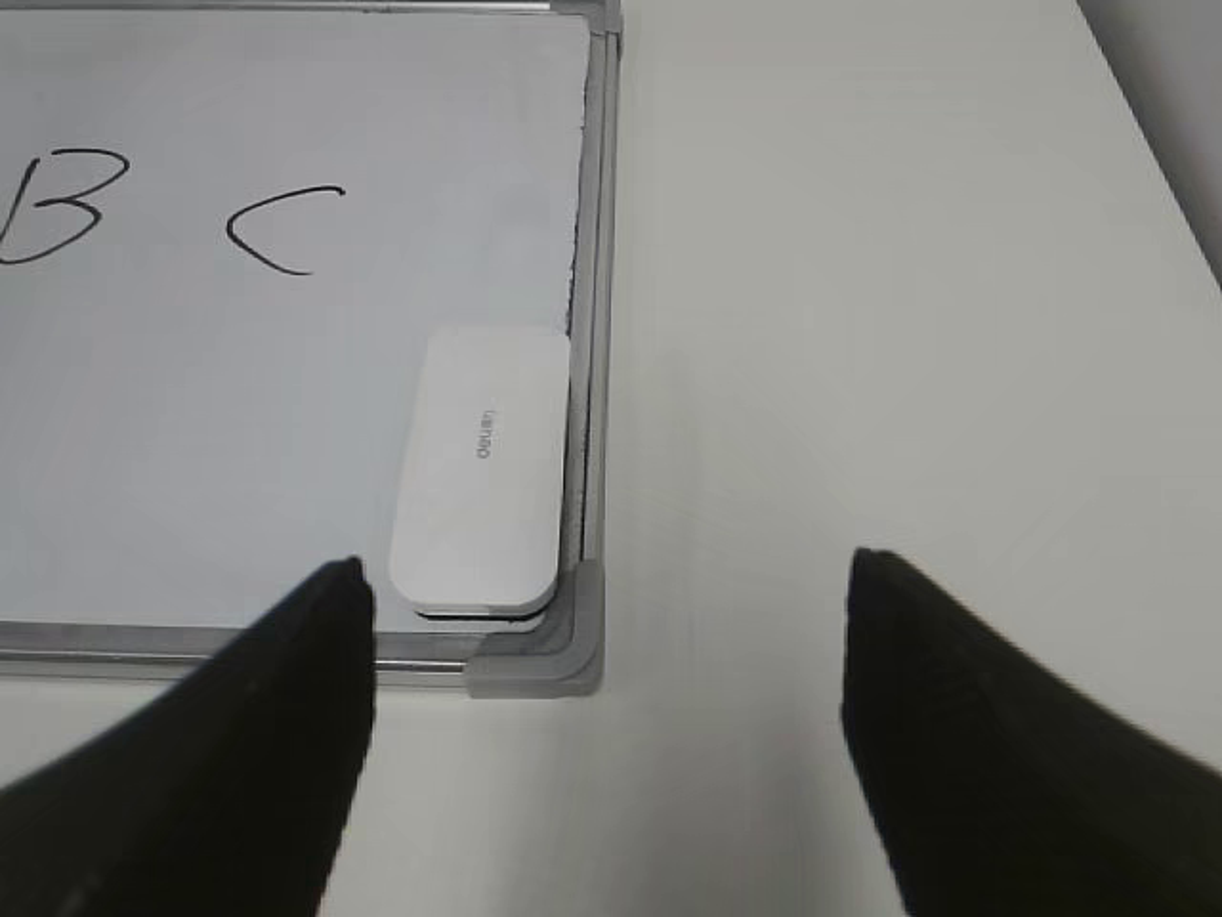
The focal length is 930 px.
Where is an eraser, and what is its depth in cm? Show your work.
Location: (484, 469)
Edge pixels: (403, 465), (561, 476)
Size in pixels = √((561 - 403)² + (476 - 465)²) = 158 px
Real size ≈ 6.1 cm
Distance = focal length · real size / size in pixels = 930 · 6.1 / 158 = 35.9 cm
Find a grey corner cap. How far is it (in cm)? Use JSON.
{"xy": [543, 652], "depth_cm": 32.9}
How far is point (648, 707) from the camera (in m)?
0.328
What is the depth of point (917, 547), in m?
0.365
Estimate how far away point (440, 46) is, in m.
0.578
